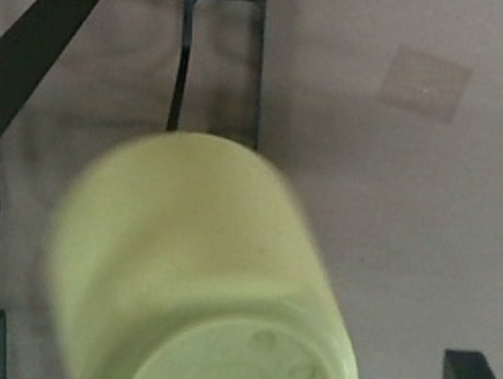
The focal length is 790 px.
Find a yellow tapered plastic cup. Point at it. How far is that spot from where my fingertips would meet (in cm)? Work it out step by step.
Where the fingertips would meet: pixel (218, 367), depth: about 16.4 cm
Yellow tapered plastic cup: pixel (205, 332), depth: about 15.9 cm
Ahead = object depth - fingertip depth = 15.9 - 16.4 = -0.5 cm
Right of the fingertips: about -0.2 cm
Down from the fingertips: about -0.9 cm
Straight-line distance = sqrt(ahead^2 + right^2 + down^2) = sqrt((-0.5)^2 + (-0.2)^2 + (-0.9)^2) = 1.0 cm
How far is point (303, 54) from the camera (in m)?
0.291
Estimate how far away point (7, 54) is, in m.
0.208
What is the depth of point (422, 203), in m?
0.314
